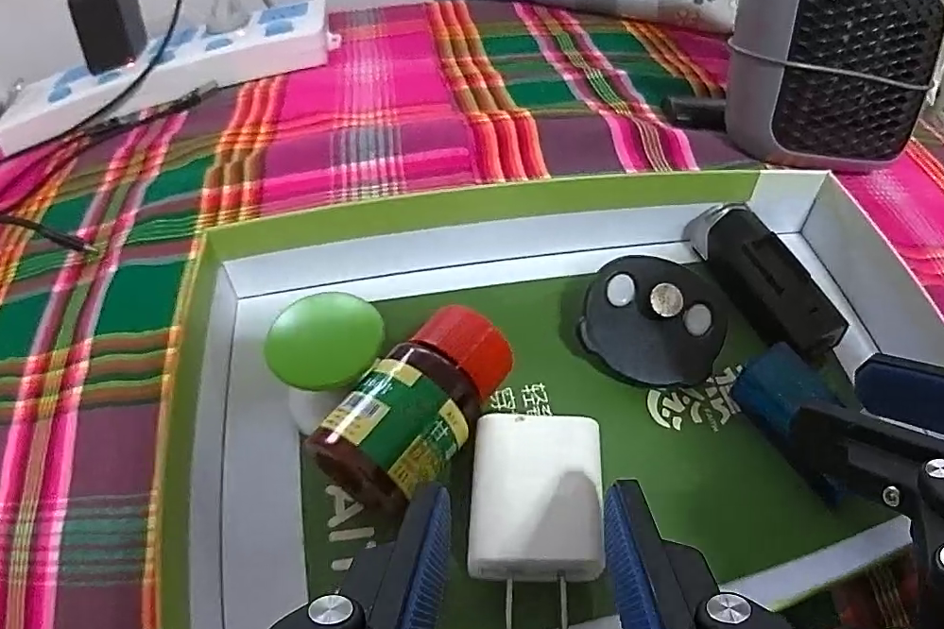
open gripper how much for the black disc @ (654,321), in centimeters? 4.6 cm.
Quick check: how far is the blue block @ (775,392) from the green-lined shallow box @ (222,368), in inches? 6.8 in.
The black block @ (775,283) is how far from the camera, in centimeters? 18.6 cm.
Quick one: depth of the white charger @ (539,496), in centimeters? 13.7 cm.
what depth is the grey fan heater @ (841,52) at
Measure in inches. 8.2 in.
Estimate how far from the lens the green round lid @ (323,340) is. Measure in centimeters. 14.8 cm.
